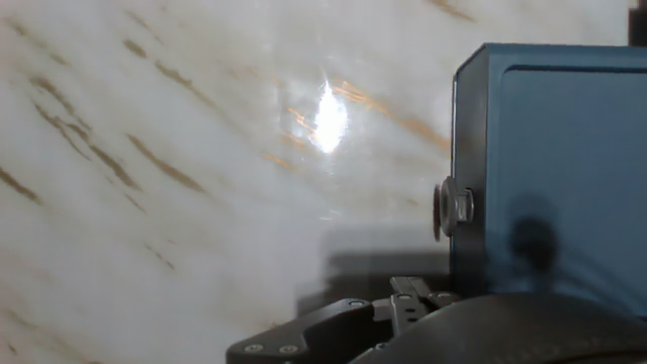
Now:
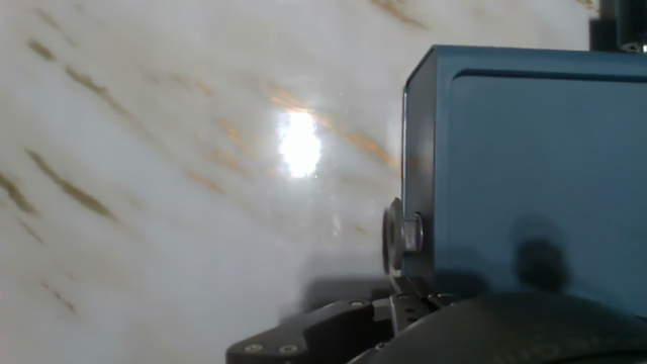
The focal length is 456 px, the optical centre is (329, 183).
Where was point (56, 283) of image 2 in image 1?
[156, 247]
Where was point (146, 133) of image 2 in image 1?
[226, 120]
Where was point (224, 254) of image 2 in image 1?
[295, 223]
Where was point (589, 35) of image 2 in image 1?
[629, 27]
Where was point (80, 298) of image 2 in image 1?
[176, 260]
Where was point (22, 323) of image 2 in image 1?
[129, 280]
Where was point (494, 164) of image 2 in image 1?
[537, 148]
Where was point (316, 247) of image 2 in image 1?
[374, 218]
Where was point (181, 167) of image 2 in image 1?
[257, 149]
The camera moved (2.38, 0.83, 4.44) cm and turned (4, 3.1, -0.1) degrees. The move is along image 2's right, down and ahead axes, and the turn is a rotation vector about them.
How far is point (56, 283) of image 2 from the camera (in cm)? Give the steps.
Same point in image 1: (156, 247)
Lens distortion: small
Corrected for the turn = (156, 247) rotated by (-4, -3.1, 0.1) degrees = (125, 281)
Shift in x = 125 - 56 = 69 px
Pixels from centre = 125 - 329 = -204 px
Depth = (focal length * move right - pixels from centre * move ahead) / shift = (456 * 2.38 - (-204) * 4.44) / 69 = (1085.28 - (-905.76)) / 69 = 1991.04 / 69 = 28.9 cm
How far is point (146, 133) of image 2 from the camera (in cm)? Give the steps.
Same point in image 1: (226, 120)
Lens distortion: small
Corrected for the turn = (226, 120) rotated by (-4, -3.1, 0.1) degrees = (201, 151)
Shift in x = 201 - 146 = 55 px
Pixels from centre = 201 - 329 = -128 px
Depth = (focal length * move right - pixels from centre * move ahead) / shift = (456 * 2.38 - (-128) * 4.44) / 55 = (1085.28 - (-568.32)) / 55 = 1653.6 / 55 = 30.1 cm
